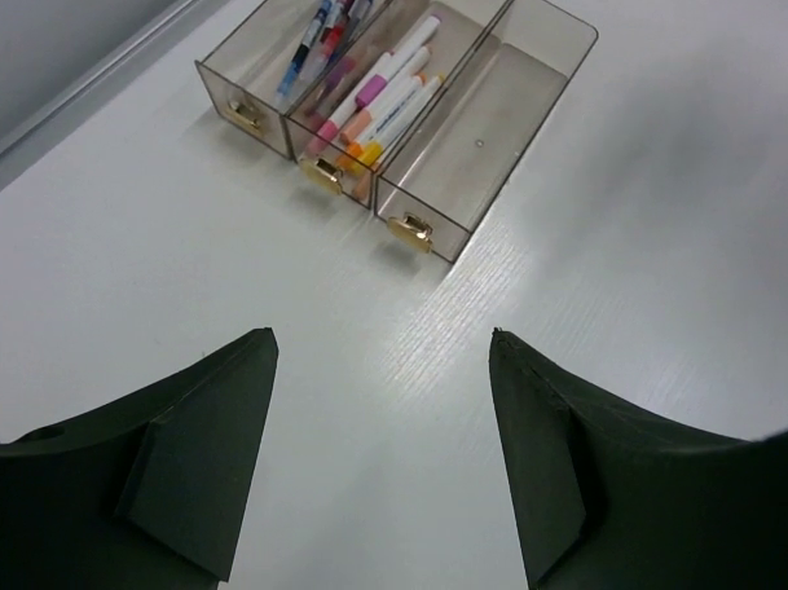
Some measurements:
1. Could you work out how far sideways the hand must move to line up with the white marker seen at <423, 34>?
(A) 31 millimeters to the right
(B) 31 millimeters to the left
A
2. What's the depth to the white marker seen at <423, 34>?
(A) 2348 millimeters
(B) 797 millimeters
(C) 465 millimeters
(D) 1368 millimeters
C
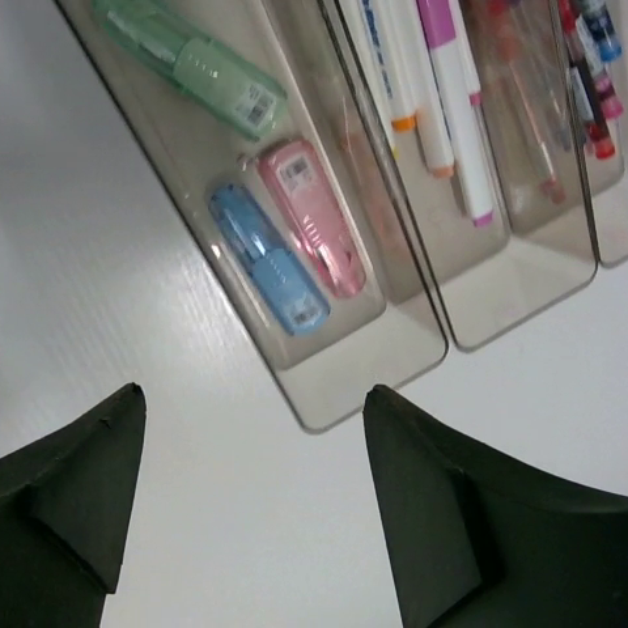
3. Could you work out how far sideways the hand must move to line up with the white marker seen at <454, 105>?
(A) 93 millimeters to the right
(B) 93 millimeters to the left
A
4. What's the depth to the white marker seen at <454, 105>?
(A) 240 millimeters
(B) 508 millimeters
A
